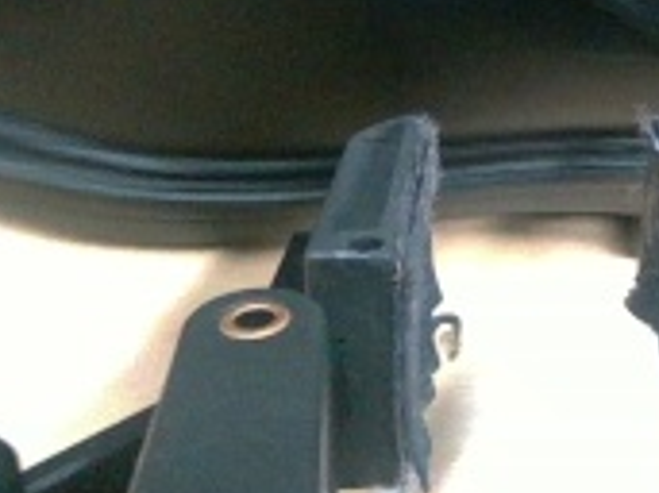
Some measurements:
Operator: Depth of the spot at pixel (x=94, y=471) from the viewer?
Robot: 7 centimetres.
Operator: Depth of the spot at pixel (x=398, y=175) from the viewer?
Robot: 9 centimetres.
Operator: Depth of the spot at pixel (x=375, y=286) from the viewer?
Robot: 8 centimetres.
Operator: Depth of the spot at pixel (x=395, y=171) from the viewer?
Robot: 9 centimetres.
